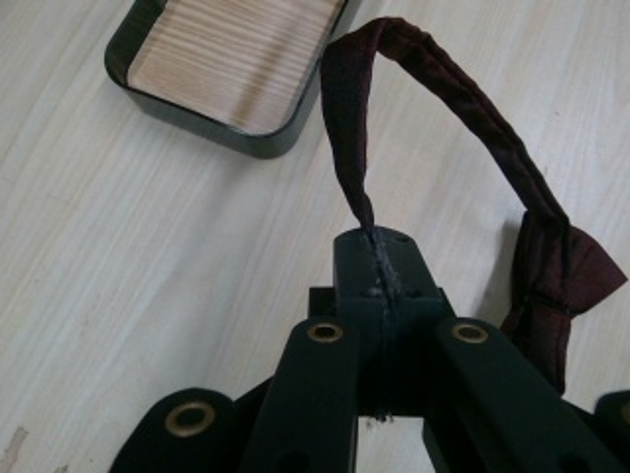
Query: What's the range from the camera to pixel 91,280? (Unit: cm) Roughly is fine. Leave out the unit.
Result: 22
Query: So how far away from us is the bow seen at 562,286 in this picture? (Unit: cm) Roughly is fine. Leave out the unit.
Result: 20
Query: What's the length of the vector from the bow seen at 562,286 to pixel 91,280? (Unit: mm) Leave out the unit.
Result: 234
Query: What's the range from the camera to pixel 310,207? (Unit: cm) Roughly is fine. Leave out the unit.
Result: 23
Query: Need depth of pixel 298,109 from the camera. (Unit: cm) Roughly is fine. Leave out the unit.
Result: 20
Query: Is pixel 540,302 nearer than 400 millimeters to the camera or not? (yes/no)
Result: Yes
